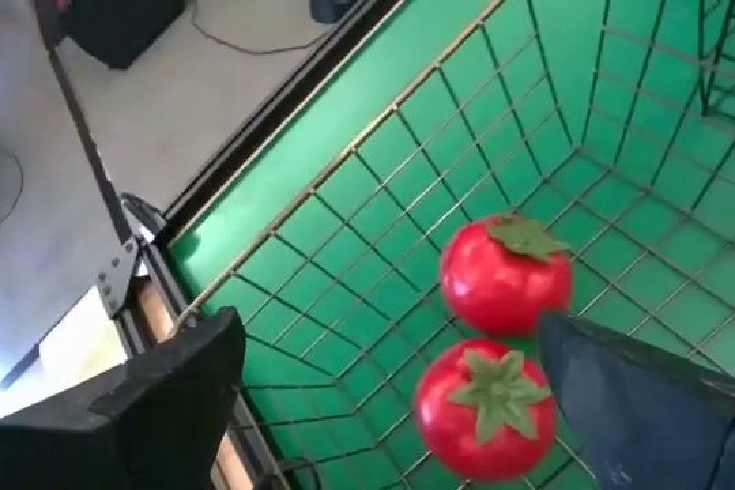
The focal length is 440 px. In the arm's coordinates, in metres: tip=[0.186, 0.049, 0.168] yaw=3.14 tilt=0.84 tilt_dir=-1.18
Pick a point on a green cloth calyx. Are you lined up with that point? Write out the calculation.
Green cloth calyx: at (500, 394)
Spot straight below the gripper: (473, 379)
Gap right in the picture: about 0.011 m
Gap up in the picture: about -0.006 m
Picture right, in the arm's axes = (cos(yaw), sin(yaw)) = (cos(3.14), sin(3.14)) = (-1.000, 0.002)
Picture up, in the arm's axes = (-sin(yaw), cos(yaw)) = (-0.002, -1.000)
Move = gap right * picture right + gap up * picture up = 0.011 * (-1.000, 0.002) + (-0.006) * (-0.002, -1.000) = (-0.011, 0.006) m
Goal = tip + move = (0.186, 0.049) + (-0.011, 0.006) = (0.175, 0.055) m
Distance to move = sqrt((-0.011)^2 + 0.006^2) = 0.013 m
Lined up (within 0.02 m)? 0.013 < 0.02, so yes
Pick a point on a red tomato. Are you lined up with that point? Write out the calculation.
Red tomato: at (500, 460)
Spot straight below the gripper: (473, 379)
Gap right in the picture: about 0.007 m
Gap up in the picture: about -0.035 m
Picture right, in the arm's axes = (cos(yaw), sin(yaw)) = (cos(3.14), sin(3.14)) = (-1.000, 0.002)
Picture up, in the arm's axes = (-sin(yaw), cos(yaw)) = (-0.002, -1.000)
Move = gap right * picture right + gap up * picture up = 0.007 * (-1.000, 0.002) + (-0.035) * (-0.002, -1.000) = (-0.007, 0.035) m
Goal = tip + move = (0.186, 0.049) + (-0.007, 0.035) = (0.179, 0.084) m
Distance to move = sqrt((-0.007)^2 + 0.035^2) = 0.036 m
Lined up (within 0.02 m)? 0.036 >= 0.02, so no
